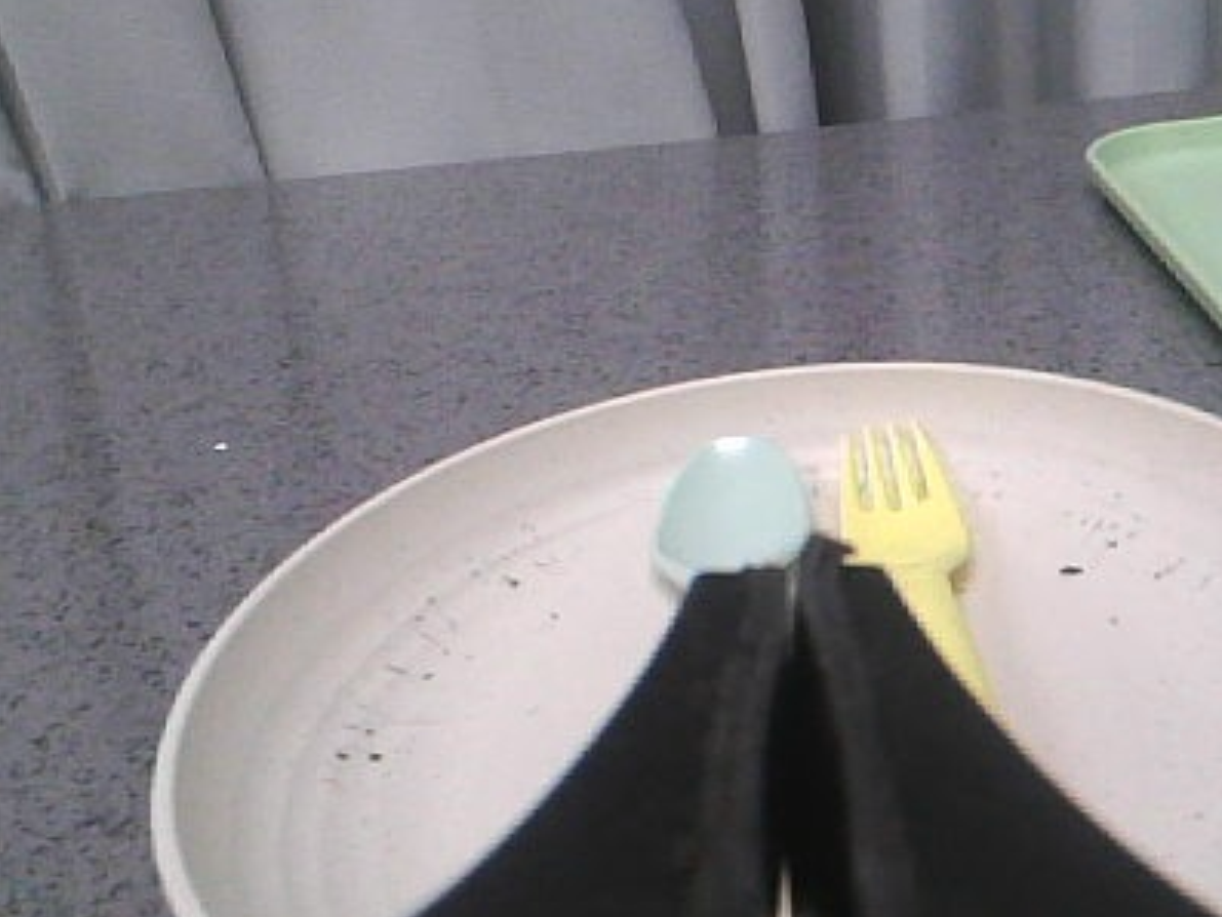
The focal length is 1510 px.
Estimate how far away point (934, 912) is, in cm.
6.8
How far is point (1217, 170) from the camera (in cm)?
53.0
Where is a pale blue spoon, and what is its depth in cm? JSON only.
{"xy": [727, 509], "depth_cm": 31.3}
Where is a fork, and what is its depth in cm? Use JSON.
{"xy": [906, 521], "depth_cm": 30.5}
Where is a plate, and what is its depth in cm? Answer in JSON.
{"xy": [1217, 632], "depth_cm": 27.0}
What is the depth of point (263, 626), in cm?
26.3
